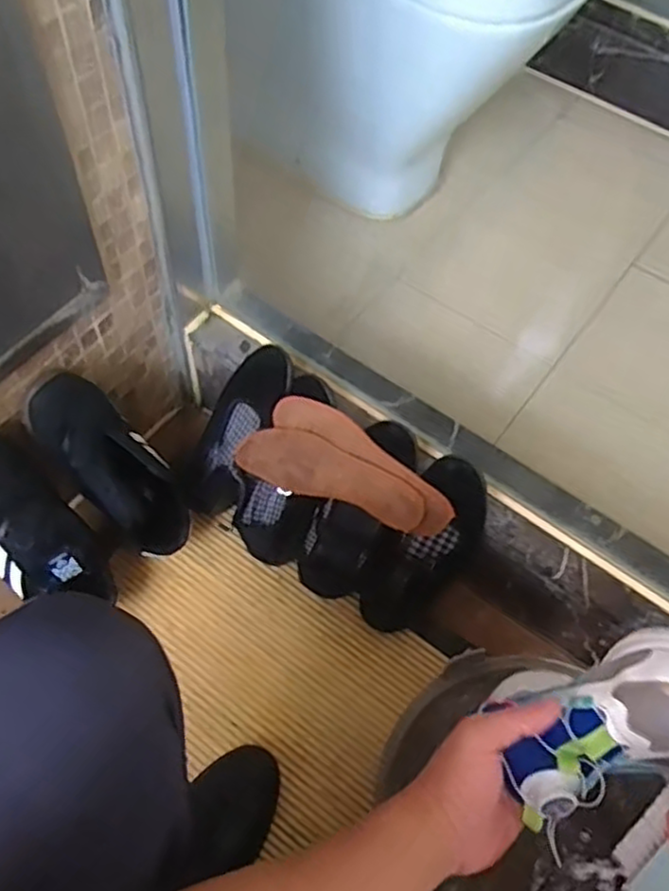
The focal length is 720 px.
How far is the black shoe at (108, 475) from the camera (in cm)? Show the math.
Edges: (41, 383), (184, 545)
Actual size across the line of sight ≈ 24.3 cm
Size in pixels = √((184 - 41)² + (545 - 383)²) = 216 px
Depth = focal length · actual size / size in pixels = 720 · 24.3 / 216 = 81.0 cm
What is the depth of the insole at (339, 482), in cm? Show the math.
Edges: (237, 454), (442, 527)
Actual size across the line of sight ≈ 25.0 cm
Size in pixels = √((442 - 237)² + (527 - 454)²) = 218 px
Depth = focal length · actual size / size in pixels = 720 · 25.0 / 218 = 82.6 cm
